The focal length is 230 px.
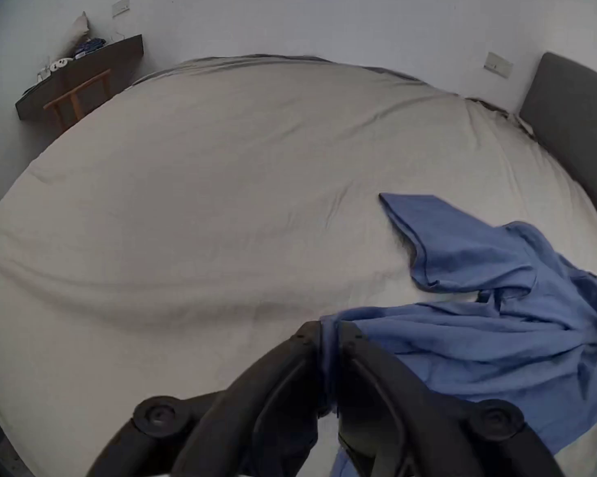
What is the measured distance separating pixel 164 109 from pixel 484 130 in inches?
37.82

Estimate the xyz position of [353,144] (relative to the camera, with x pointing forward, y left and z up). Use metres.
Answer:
(0.373, -0.092, 0.165)

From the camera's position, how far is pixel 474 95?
82.7 centimetres

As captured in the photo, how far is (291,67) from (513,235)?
939 mm

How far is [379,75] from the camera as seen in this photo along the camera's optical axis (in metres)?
0.804

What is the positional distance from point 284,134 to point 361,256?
26.8 cm

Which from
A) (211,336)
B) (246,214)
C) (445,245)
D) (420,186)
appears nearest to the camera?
(211,336)

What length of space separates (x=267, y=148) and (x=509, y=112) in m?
1.425

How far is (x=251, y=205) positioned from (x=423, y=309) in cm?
21.5

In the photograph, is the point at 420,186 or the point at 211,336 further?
the point at 420,186

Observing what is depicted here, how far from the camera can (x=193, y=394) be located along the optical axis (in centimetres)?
14.5

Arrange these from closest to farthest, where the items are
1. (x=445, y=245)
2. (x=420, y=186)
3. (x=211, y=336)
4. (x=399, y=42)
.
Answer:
1. (x=211, y=336)
2. (x=445, y=245)
3. (x=420, y=186)
4. (x=399, y=42)

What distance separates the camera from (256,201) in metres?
0.275

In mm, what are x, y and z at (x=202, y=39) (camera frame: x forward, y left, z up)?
(871, 565, 1042)

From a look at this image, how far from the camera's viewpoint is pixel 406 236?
0.794 feet

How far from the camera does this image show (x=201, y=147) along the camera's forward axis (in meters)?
0.354

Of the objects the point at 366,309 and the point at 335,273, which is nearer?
the point at 366,309

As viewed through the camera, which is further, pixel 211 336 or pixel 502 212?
pixel 502 212

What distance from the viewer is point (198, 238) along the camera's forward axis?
23.9 cm

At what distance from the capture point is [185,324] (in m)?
0.181

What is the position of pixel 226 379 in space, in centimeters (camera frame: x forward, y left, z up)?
(15.6, 5.9, -10.9)

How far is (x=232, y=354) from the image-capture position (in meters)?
0.168

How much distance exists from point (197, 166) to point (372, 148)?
0.955ft
